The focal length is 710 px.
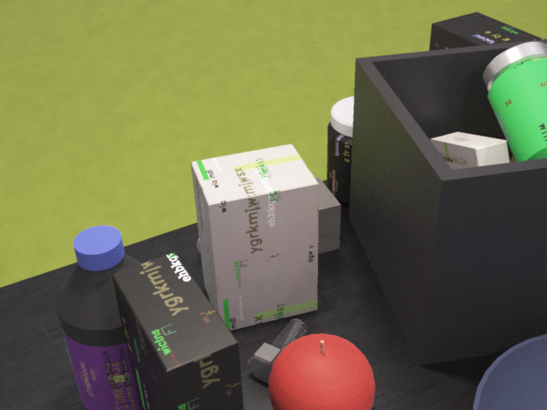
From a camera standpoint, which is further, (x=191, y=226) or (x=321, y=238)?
(x=191, y=226)

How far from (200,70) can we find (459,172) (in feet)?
6.990

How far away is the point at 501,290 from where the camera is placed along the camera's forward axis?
1.694 ft

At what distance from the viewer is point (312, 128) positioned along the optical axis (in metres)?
2.128

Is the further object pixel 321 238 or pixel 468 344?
pixel 321 238

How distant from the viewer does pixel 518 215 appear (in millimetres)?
478

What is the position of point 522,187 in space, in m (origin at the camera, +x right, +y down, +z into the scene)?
(0.163, -0.011, 0.465)

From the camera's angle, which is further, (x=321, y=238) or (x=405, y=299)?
(x=321, y=238)

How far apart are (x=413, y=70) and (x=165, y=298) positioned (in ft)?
1.097

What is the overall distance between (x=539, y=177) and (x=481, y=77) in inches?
7.70

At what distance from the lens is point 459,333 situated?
21.01 inches

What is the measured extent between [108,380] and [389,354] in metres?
0.219

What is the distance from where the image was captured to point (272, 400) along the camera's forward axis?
18.76 inches

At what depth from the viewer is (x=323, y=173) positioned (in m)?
1.922

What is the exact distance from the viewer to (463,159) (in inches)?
22.81

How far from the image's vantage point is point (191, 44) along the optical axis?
106.24 inches

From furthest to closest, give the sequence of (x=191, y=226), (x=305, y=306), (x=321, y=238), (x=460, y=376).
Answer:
(x=191, y=226) > (x=321, y=238) > (x=305, y=306) > (x=460, y=376)

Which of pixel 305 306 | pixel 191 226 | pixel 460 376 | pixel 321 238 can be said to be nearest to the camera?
pixel 460 376

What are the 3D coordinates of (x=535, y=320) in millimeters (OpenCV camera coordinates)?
(200, 89, 542)

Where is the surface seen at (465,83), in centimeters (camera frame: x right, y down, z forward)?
(17.1, -10.9, 63.3)

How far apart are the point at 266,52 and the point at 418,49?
55.7 centimetres

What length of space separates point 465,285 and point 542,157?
0.110 meters

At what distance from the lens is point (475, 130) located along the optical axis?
26.12 inches
